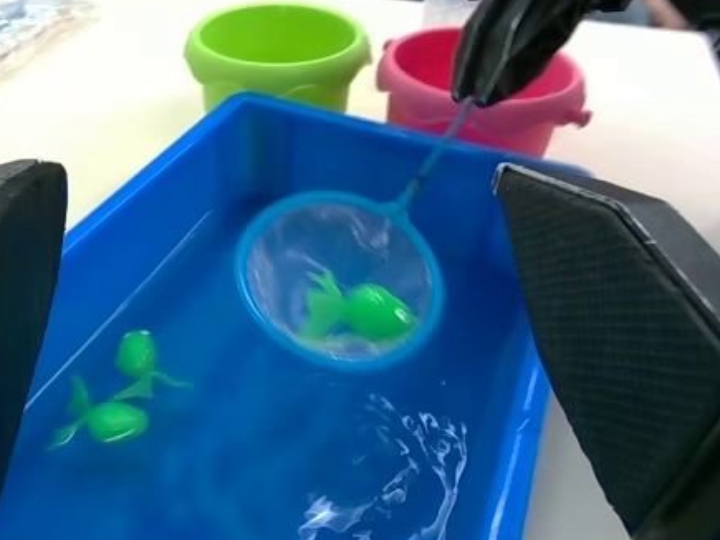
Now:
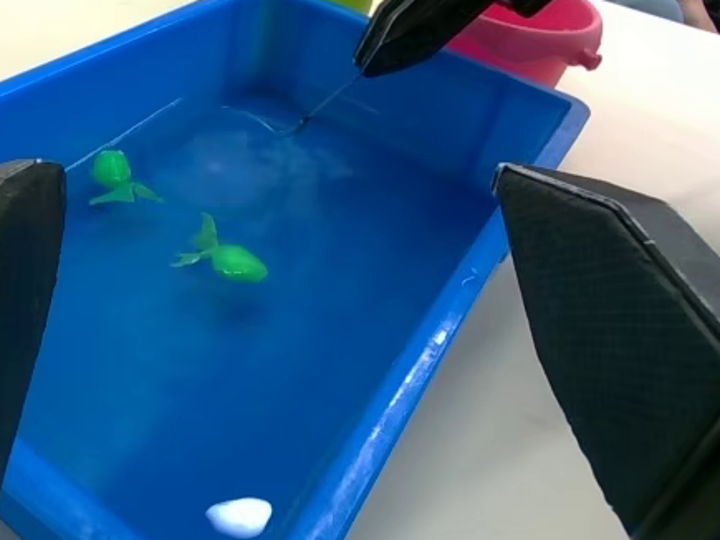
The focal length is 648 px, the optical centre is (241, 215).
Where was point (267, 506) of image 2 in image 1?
out of view
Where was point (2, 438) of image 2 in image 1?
on the gripper
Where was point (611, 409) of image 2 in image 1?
on the gripper
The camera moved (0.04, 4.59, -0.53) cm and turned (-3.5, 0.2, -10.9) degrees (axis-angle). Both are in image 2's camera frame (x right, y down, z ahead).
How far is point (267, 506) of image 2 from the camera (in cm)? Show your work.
In image 1: out of view, so can't triangulate
Depth by eye ≈ 19.7 cm
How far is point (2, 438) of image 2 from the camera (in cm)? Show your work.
In image 1: it moves with the camera, so can't triangulate
Depth by eye ≈ 7.1 cm
